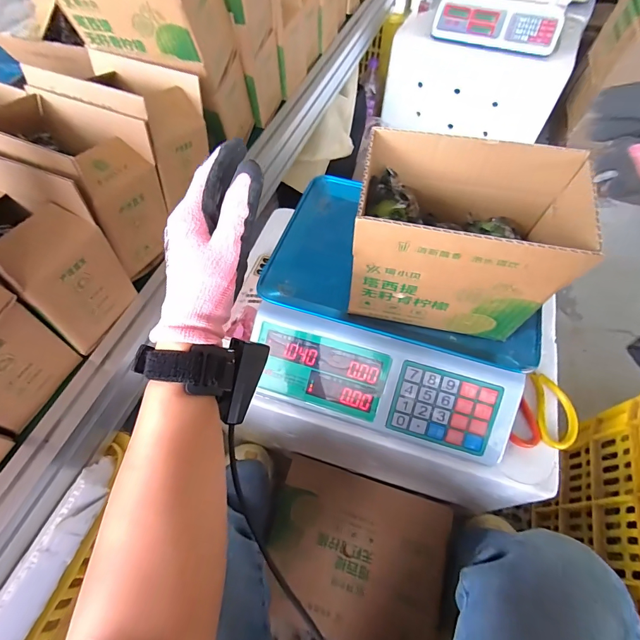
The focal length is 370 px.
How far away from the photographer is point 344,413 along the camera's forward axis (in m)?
0.464

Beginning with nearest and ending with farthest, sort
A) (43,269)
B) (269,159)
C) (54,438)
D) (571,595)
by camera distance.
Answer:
(571,595)
(43,269)
(54,438)
(269,159)

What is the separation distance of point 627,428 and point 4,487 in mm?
771

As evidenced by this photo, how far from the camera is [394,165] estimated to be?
0.356 meters

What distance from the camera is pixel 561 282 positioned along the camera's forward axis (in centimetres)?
30.3

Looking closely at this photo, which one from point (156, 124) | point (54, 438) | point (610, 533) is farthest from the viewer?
point (610, 533)

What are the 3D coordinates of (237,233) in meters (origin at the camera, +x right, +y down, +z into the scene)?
(-0.057, -0.060, 0.255)

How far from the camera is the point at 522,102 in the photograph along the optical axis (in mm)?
1042

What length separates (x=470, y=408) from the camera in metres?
0.431

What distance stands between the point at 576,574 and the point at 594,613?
0.078 ft

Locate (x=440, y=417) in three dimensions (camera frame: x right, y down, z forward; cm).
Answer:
(14.3, 11.5, 43.8)

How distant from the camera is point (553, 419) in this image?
47.6 centimetres

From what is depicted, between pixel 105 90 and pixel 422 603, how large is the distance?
2.622 ft

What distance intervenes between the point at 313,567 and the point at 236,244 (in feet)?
1.758

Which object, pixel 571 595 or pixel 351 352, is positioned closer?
pixel 571 595

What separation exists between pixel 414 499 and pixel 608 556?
10.28 inches

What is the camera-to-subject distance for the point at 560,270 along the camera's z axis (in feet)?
0.942

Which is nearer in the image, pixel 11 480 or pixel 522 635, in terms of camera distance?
pixel 522 635

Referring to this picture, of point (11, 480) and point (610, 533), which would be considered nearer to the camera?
point (11, 480)

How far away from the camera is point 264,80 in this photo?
655 millimetres

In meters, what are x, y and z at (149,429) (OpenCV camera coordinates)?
(-0.113, 0.073, 0.244)

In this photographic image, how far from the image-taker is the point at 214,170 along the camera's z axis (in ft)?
0.896

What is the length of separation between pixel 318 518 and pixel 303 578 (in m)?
0.084
